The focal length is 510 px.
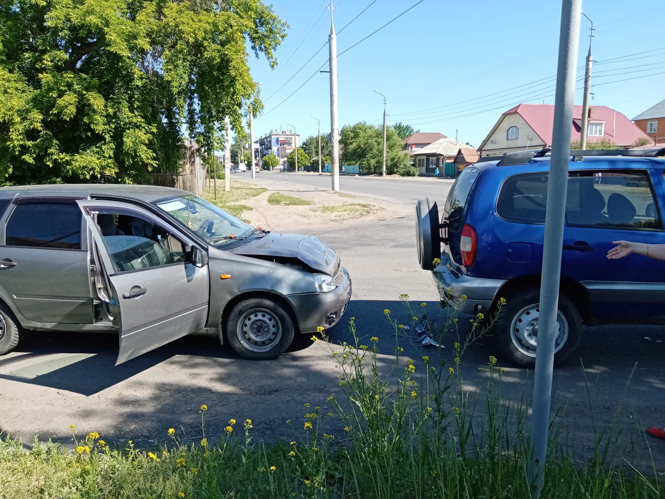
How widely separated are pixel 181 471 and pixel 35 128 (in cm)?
1294

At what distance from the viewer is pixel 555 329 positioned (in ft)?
7.73

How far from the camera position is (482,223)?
477cm

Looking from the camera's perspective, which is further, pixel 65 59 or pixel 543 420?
pixel 65 59

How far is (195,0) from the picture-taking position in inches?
643

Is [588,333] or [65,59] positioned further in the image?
[65,59]

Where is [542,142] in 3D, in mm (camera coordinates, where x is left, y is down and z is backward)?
(-21515, -11006, -52719)

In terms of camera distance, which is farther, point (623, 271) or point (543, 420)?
point (623, 271)

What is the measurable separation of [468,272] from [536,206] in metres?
0.88

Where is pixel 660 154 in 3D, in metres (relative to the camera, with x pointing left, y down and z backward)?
(-3.25, -0.95, -5.10)

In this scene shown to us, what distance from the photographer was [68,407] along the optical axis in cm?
440

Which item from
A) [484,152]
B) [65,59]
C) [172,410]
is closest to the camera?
[172,410]

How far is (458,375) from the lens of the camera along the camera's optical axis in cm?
301

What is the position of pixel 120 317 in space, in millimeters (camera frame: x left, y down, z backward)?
(1780, 572, -4312)

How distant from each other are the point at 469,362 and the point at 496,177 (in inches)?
71.2

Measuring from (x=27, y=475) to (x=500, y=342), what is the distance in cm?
386

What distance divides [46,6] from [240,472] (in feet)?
46.8

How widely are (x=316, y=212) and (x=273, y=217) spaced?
2.09 m

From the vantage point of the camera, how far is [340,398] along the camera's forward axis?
436 cm

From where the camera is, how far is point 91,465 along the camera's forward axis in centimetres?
313

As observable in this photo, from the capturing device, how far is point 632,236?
4.67 meters

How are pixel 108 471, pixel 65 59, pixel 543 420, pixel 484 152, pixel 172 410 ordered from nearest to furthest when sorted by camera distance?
1. pixel 543 420
2. pixel 108 471
3. pixel 172 410
4. pixel 65 59
5. pixel 484 152

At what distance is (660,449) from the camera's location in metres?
3.48
